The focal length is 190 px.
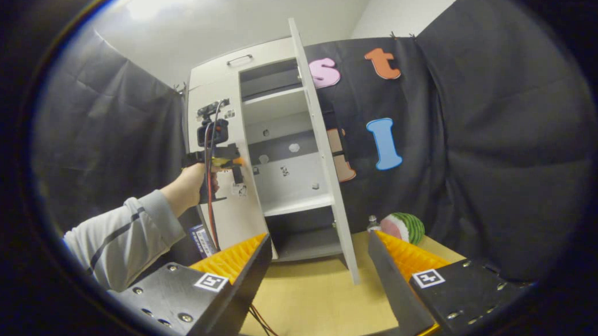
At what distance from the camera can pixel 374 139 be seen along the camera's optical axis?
0.389m

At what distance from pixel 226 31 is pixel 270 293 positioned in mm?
1225

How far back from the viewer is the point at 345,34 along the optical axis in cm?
86.0

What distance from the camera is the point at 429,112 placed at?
0.342 meters

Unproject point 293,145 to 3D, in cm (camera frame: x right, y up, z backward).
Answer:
(-1.1, 5.2, -36.9)

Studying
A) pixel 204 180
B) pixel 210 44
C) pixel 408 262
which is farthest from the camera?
pixel 210 44

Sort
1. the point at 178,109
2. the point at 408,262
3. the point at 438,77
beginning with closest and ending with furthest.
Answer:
the point at 408,262
the point at 438,77
the point at 178,109

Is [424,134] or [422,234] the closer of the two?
[422,234]

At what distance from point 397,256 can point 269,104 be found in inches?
11.71

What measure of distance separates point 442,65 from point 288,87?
0.398 meters

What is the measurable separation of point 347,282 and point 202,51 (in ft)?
4.410

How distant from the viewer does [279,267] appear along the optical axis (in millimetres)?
300

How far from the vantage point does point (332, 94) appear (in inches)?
15.81

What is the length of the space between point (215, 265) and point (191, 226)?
0.388m

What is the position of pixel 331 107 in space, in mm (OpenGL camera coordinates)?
(73, 158, -401)

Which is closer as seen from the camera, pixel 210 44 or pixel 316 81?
pixel 316 81

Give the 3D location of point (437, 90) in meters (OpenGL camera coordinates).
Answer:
(0.342, 0.218, -0.324)

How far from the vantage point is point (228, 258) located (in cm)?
10.3

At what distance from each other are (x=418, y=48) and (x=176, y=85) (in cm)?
75.2

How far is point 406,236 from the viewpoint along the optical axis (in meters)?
0.236

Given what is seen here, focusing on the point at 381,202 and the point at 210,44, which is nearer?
the point at 381,202

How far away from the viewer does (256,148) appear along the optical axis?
0.379m

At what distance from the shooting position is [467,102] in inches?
9.91
